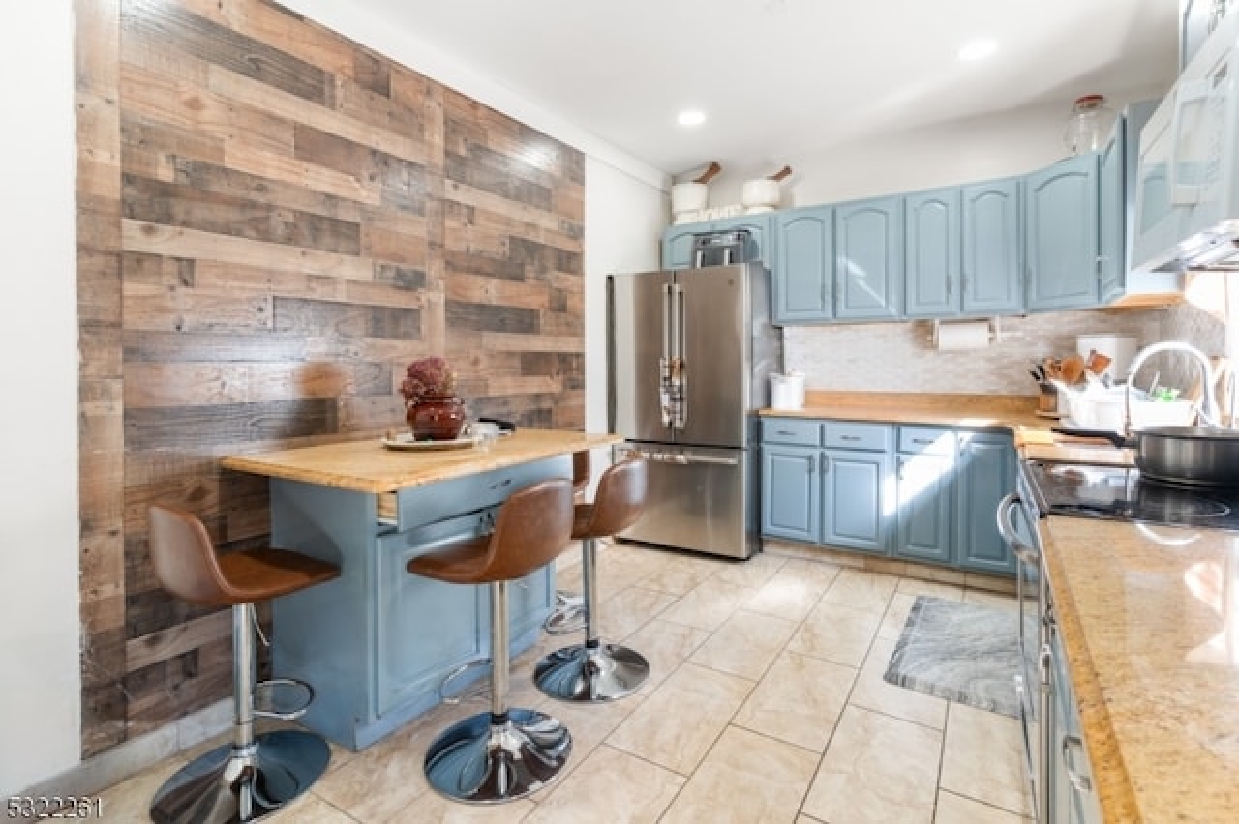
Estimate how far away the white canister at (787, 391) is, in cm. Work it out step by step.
Endpoints: (787, 372), (787, 411)
True size ~ 24.9 cm
Size in pixels = 411 - 372 = 39 px
Focal length ~ 620 px
Depth = focal length * true size / size in pixels = 620 * 24.9 / 39 = 395.8 cm
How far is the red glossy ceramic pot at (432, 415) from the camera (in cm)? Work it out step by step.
Endpoints: (406, 417), (466, 417)
True size ~ 21.5 cm
Size in pixels = 466 - 406 = 60 px
Depth = focal length * true size / size in pixels = 620 * 21.5 / 60 = 222.2 cm
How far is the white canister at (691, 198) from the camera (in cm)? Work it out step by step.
Endpoints: (670, 198), (708, 198)
True size ~ 27.9 cm
Size in pixels = 708 - 670 = 38 px
Depth = focal length * true size / size in pixels = 620 * 27.9 / 38 = 455.2 cm
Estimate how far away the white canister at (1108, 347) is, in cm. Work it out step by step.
Endpoints: (1075, 347), (1139, 347)
True size ~ 33.8 cm
Size in pixels = 1139 - 1075 = 64 px
Depth = focal length * true size / size in pixels = 620 * 33.8 / 64 = 327.4 cm
